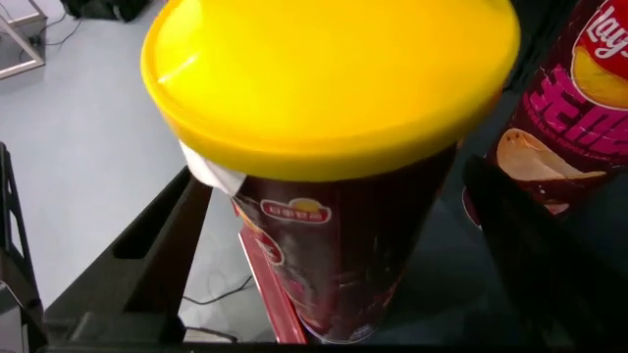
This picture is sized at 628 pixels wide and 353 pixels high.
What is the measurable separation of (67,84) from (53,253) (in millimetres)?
1093

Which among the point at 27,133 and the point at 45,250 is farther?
the point at 27,133

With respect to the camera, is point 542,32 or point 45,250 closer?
point 542,32

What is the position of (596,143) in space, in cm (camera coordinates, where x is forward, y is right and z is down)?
(14.3, 12.6, -1.5)

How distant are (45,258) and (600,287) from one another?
65.25 inches

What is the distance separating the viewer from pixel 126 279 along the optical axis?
0.07 metres

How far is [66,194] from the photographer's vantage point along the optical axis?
4.603 feet

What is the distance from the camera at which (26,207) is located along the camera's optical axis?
1388 millimetres

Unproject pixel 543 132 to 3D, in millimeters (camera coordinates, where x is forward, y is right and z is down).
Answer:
(159, 114, -22)

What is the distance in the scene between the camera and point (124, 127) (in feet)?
5.17

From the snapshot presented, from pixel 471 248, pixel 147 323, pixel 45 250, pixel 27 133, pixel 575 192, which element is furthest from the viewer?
pixel 27 133

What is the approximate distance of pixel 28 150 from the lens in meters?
1.58

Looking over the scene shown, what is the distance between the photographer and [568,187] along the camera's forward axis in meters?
0.17

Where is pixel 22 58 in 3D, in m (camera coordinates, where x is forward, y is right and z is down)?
(1.989, -1.834, -0.744)

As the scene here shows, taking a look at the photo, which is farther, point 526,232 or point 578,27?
point 578,27

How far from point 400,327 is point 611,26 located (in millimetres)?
186

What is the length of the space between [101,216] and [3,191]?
1.03 meters

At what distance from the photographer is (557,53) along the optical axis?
5.48 inches

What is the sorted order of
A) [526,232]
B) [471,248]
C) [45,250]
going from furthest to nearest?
[45,250], [471,248], [526,232]

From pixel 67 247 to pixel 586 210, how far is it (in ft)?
5.21

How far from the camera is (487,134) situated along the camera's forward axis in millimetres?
295

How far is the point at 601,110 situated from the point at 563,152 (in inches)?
1.18

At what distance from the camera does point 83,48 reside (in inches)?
79.24
